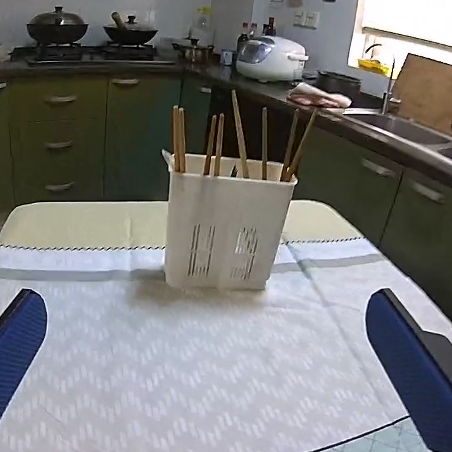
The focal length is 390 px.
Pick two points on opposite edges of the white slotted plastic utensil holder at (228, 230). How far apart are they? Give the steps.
Actual size ≈ 16.6 cm
Opposite edges: (225, 289), (229, 158)
Apparent size = √((229 - 225)² + (289 - 158)²) = 131 px
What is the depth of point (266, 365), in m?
0.38
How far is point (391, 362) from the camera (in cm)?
9.1
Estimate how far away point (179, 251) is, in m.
0.46
